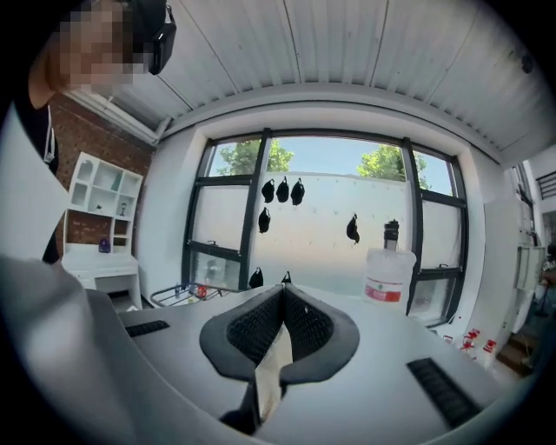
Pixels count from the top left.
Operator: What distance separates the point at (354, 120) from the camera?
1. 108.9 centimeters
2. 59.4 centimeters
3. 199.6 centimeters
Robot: 1. 108.9 centimeters
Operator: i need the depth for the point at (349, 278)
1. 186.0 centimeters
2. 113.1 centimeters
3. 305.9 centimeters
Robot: 2. 113.1 centimeters
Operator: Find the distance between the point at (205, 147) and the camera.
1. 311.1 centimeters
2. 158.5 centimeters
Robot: 2. 158.5 centimeters
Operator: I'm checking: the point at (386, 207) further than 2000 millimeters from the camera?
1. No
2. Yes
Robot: 1. No
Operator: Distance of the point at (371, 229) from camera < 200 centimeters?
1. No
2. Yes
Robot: 2. Yes
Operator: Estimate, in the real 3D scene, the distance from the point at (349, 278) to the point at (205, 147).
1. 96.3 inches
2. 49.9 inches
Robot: 1. 96.3 inches
